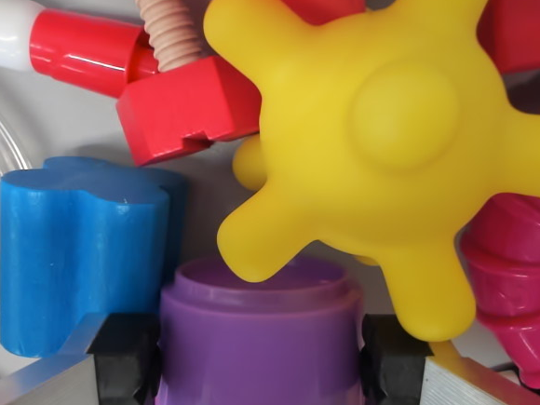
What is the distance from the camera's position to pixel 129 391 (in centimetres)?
9.5

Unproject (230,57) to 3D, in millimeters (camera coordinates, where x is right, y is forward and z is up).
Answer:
(-7, 90, 27)

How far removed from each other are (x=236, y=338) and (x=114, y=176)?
0.168 feet

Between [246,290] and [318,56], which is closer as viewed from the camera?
[318,56]

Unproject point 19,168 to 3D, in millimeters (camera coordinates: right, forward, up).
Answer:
(-64, 123, 9)

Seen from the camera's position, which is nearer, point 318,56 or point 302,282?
point 318,56

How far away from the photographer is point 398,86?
0.245 ft

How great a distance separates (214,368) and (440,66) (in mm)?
74

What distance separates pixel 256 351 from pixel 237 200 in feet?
0.155

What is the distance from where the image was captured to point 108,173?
4.70 inches

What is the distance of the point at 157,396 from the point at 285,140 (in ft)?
0.226

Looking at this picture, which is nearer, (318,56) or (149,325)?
(318,56)

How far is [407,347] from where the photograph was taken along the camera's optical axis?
0.100m

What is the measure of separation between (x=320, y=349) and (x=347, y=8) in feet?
0.235

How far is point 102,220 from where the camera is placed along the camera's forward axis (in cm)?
10.2

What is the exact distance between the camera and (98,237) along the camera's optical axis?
103mm

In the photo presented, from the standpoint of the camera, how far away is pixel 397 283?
0.095m

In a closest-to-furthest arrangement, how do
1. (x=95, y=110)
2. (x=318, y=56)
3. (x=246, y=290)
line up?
(x=318, y=56) < (x=246, y=290) < (x=95, y=110)

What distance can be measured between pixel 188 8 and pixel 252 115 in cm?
3.1

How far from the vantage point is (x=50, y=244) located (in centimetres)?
10.2

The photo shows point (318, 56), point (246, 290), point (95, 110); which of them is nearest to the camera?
point (318, 56)

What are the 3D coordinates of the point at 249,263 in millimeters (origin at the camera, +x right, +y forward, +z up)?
(-4, 98, -13)

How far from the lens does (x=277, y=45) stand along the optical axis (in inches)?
3.30
